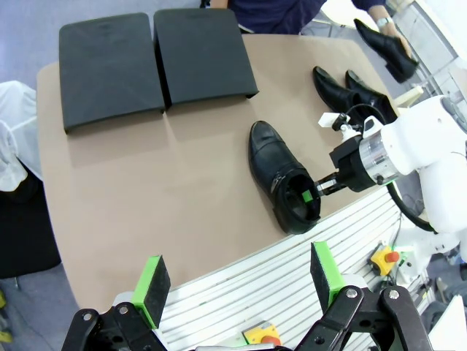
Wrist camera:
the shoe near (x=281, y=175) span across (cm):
10
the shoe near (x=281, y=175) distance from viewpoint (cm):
53
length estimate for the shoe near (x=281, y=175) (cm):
27
